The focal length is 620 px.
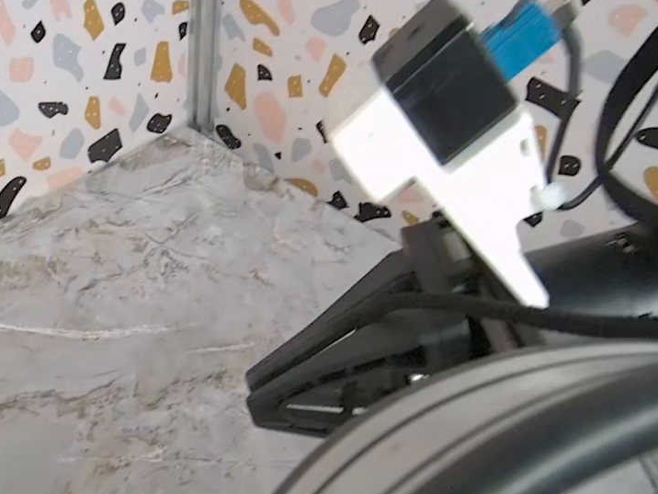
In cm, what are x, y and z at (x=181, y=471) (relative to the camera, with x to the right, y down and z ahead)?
(-12.2, 17.3, 47.7)

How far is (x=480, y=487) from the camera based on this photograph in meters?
0.058

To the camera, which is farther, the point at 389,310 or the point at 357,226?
the point at 357,226

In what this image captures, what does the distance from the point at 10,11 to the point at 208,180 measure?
0.278 m

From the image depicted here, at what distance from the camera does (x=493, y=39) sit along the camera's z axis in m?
0.194

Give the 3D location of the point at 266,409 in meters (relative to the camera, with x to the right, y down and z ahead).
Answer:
(-0.026, 0.062, 0.244)

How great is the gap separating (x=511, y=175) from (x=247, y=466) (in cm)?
36.8

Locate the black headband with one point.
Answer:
(395, 479)

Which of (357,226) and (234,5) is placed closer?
(357,226)

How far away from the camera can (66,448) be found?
0.470 metres

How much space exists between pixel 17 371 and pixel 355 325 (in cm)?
40.9

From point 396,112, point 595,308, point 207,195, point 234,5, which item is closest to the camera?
point 396,112

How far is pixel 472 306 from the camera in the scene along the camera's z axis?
21.8 centimetres

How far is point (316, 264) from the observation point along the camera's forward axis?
2.343ft

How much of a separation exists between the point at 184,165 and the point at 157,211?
0.330ft

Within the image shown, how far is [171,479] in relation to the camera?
0.469m

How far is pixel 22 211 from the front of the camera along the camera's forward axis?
2.303ft

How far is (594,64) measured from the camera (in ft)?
2.231
